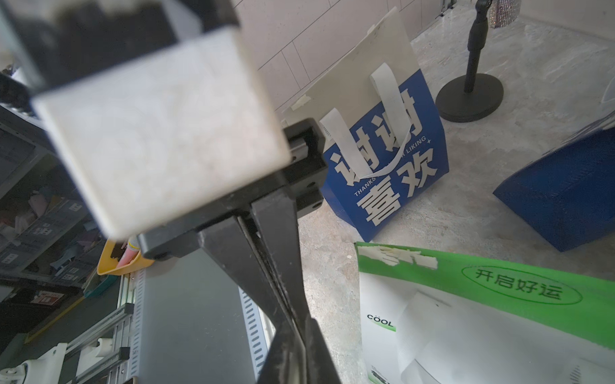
1. How much extra depth does pixel x=277, y=68 have over pixel x=417, y=68?
Around 0.320 m, I think.
2. What's the z-distance of pixel x=344, y=96 from the camera?
It's about 0.315 m away.
3. Depth reading at pixel x=164, y=351?
Around 0.535 m.
